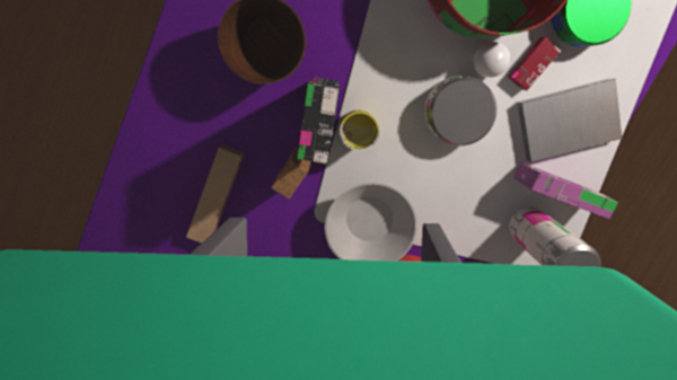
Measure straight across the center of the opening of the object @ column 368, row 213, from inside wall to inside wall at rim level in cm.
11.3 centimeters.
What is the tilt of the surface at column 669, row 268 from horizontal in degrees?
90 degrees.
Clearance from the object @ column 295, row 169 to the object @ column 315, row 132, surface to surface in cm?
2.4 centimeters.
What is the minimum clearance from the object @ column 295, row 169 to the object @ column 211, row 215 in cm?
5.0 centimeters.
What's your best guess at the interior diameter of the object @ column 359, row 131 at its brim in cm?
4.3 centimeters.
